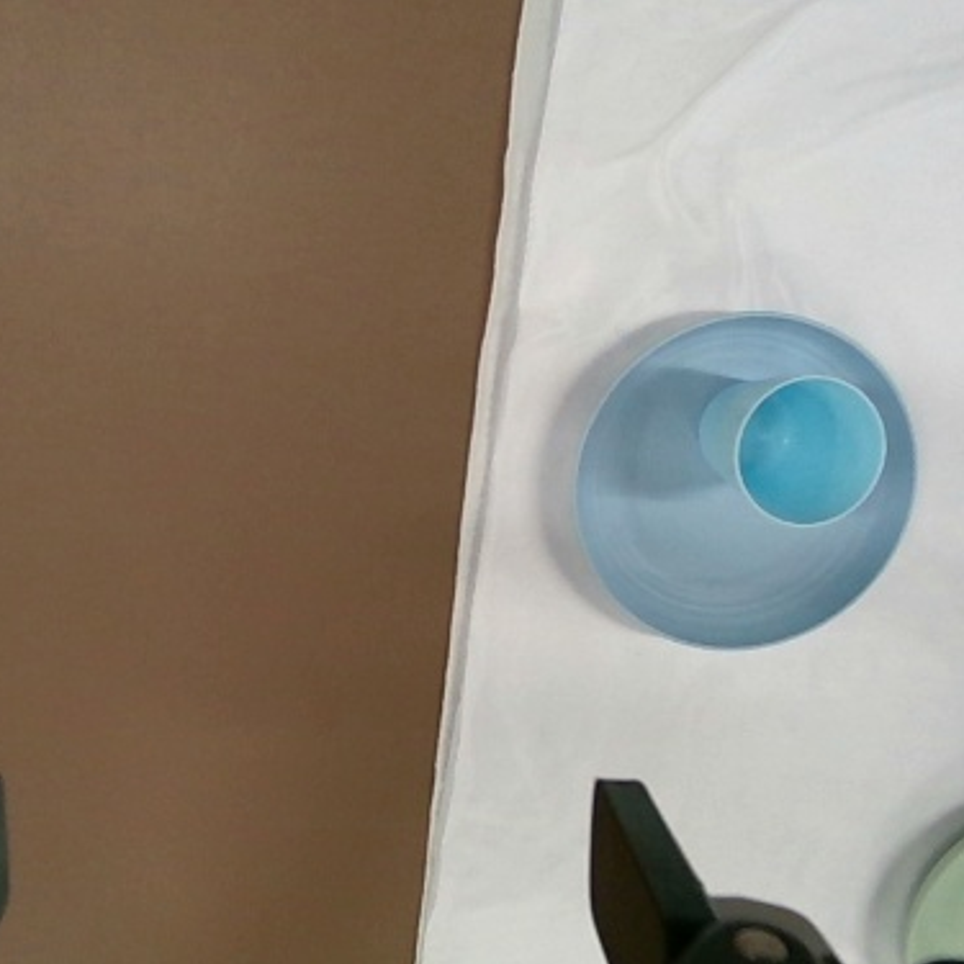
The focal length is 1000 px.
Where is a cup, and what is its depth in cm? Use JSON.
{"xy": [808, 451], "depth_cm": 53.7}
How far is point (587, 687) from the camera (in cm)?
61.2
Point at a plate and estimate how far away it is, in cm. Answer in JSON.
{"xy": [661, 528], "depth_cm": 58.4}
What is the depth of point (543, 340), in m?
0.569
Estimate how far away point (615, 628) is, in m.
0.605
